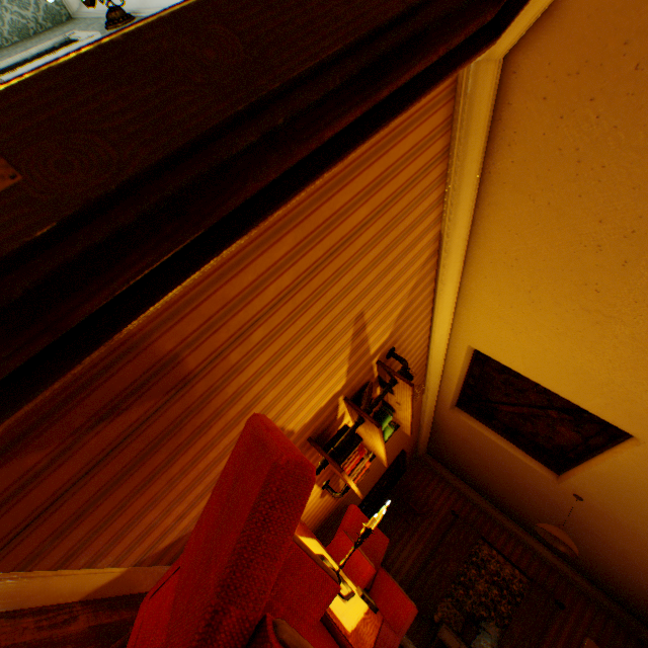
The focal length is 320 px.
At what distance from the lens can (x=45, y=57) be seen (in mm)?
2740

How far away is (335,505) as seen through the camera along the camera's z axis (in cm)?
438

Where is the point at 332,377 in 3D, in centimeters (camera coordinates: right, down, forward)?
(6, 38, 233)

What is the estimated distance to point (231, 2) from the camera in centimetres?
55

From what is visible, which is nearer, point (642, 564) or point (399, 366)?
point (399, 366)

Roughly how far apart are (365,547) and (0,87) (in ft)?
16.7

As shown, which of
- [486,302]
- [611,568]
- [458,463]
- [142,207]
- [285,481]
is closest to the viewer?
[142,207]

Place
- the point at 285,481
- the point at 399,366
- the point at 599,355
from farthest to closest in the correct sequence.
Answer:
1. the point at 399,366
2. the point at 599,355
3. the point at 285,481

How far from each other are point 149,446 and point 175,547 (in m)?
0.99

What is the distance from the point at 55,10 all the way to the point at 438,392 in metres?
7.46

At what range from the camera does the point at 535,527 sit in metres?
4.20

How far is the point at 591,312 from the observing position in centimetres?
227

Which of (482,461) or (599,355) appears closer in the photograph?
(599,355)

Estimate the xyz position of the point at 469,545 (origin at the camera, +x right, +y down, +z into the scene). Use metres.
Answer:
(3.00, 4.57, 6.69)

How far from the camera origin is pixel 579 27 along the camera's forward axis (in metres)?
1.39

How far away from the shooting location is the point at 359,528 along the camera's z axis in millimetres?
4258

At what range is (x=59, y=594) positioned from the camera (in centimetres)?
141

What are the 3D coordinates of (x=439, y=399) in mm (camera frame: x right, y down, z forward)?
(1846, 1201, 5160)

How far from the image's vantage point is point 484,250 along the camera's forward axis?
2.55 meters

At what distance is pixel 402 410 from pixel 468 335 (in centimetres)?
109

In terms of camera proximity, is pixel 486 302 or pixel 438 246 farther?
pixel 486 302

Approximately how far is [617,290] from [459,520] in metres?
6.71

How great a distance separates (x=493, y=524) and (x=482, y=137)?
781 centimetres
